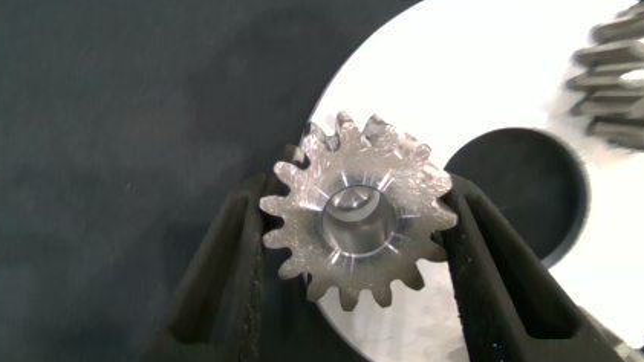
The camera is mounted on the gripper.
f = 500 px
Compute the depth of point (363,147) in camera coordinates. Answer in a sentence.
It's about 102 millimetres away.
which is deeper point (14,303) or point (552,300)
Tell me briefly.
Point (14,303).
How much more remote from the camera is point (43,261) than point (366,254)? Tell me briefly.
Roughly 64 millimetres.
